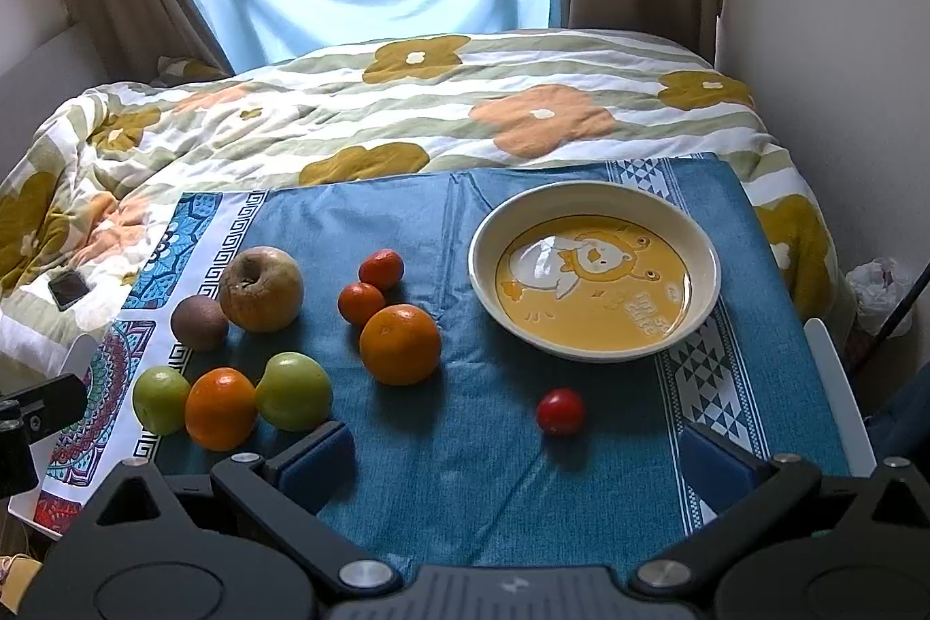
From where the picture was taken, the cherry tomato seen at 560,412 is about 12.6 in away.
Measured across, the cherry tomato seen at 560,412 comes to 1.3 in.
